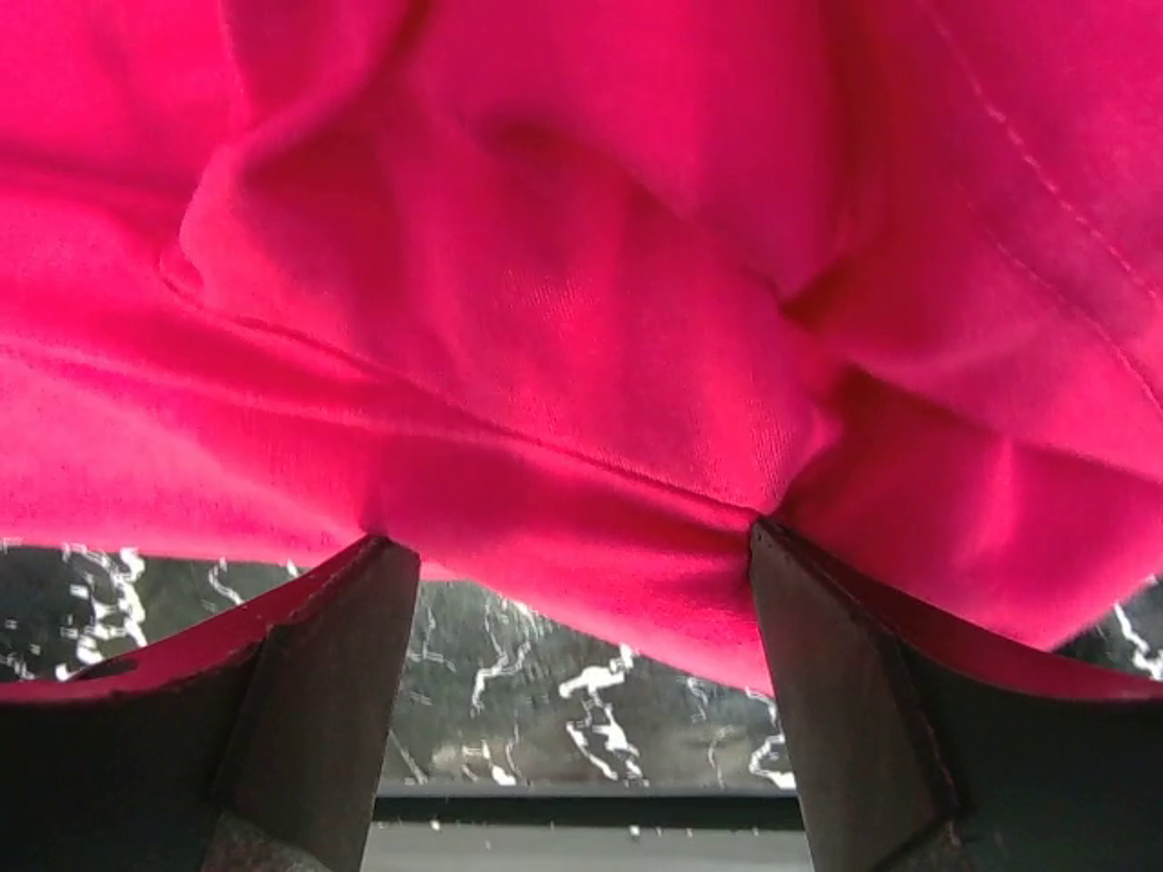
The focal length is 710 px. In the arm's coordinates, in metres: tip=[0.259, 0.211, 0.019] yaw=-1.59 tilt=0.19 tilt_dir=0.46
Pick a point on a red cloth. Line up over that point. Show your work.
Red cloth: pixel (538, 291)
Where the gripper would land: (580, 536)
Offset right in the picture ≈ -0.006 m
Offset up in the picture ≈ 0.053 m
Picture right, in the arm's axes = (cos(yaw), sin(yaw)) = (cos(-1.59), sin(-1.59)) = (-0.019, -1.000)
Picture up, in the arm's axes = (-sin(yaw), cos(yaw)) = (1.000, -0.019)
Move = offset right · picture right + offset up · picture up = -0.006 · (-0.019, -1.000) + 0.053 · (1.000, -0.019) = (0.053, 0.005) m
New position = tip + move = (0.259, 0.211) + (0.053, 0.005) = (0.312, 0.216) m
Length of the move = √(0.053² + 0.005²) = 0.053 m
Already lined up (within 0.02 m)? 0.053 ≥ 0.02, so no
